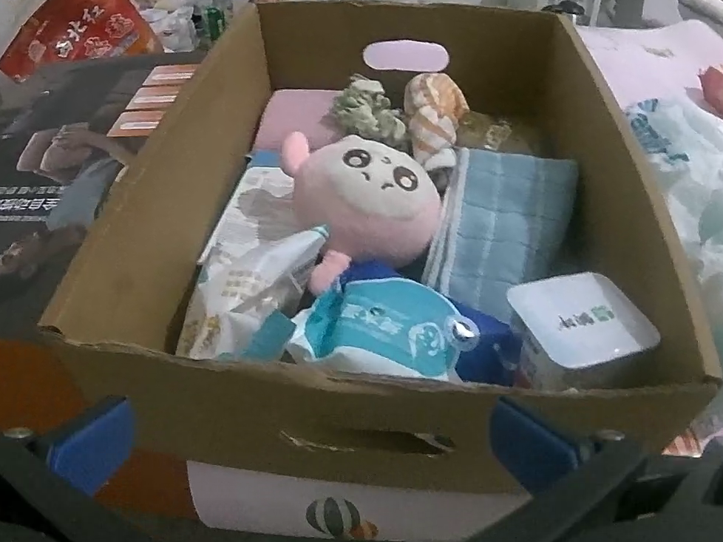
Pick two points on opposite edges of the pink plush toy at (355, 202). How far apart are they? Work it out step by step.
Actual size ≈ 9.1 cm
Edge pixels: (295, 216), (433, 184)
Apparent size = √((433 − 295)² + (216 − 184)²) = 142 px
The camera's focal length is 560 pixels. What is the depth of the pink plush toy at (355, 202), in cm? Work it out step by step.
Depth = focal length × actual size / apparent size = 560 × 9.1 / 142 = 35.9 cm
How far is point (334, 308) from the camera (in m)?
0.32
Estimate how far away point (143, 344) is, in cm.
30.2
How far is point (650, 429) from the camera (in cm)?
19.9
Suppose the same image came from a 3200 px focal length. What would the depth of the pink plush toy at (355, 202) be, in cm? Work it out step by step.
Depth = focal length × actual size / apparent size = 3200 × 9.1 / 142 = 205.1 cm
